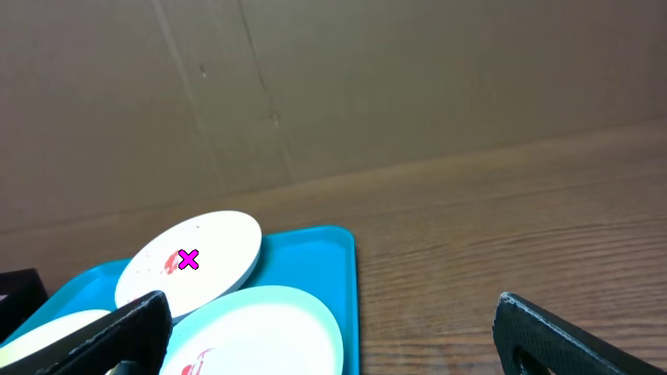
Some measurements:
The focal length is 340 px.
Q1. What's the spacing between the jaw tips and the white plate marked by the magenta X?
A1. approximately 16.4 inches

